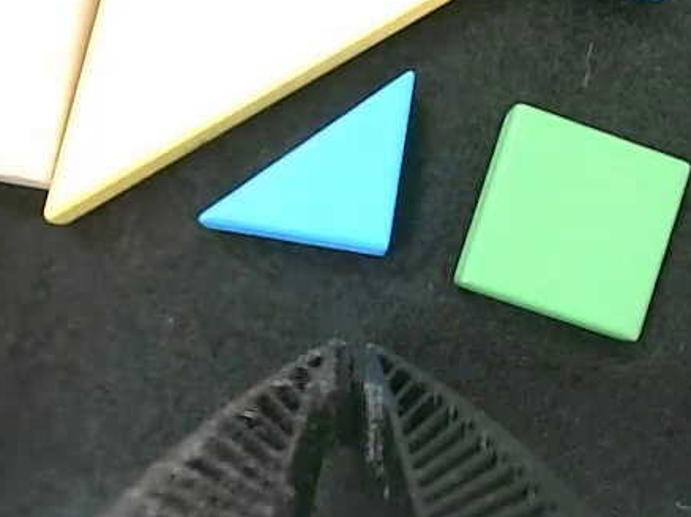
Query: Looking at the green square, how wide is it? Give it in mm.
Result: 35 millimetres
Query: How far is the green square from where the picture was taken? Give it in mm.
Result: 131 millimetres
Query: Distance between the yellow triangle at (235,2) and the small blue triangle at (330,193) please
Give it in mm.
Result: 40 millimetres
Query: What's the distance to the yellow triangle at (235,2) from the camera position? Give it in mm.
Result: 133 millimetres
